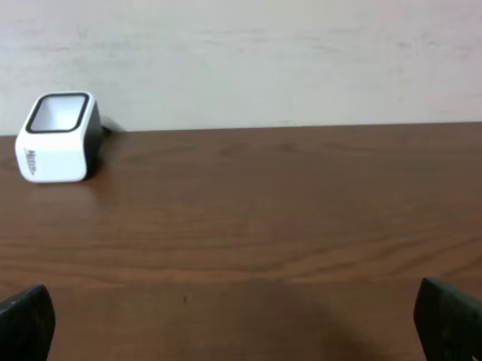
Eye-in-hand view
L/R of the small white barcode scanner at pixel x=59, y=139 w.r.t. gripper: left
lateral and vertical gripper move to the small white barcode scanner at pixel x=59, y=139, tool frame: 21 cm to the left / 6 cm down
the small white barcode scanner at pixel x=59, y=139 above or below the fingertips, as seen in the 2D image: above
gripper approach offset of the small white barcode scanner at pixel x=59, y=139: 35 cm
